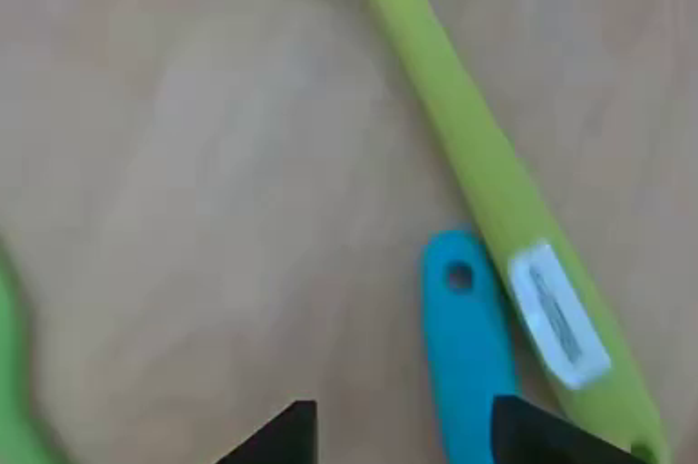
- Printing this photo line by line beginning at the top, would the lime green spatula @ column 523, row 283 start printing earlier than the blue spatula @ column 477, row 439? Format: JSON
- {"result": "yes"}
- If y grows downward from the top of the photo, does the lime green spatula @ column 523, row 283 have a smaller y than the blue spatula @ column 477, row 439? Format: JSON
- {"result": "yes"}
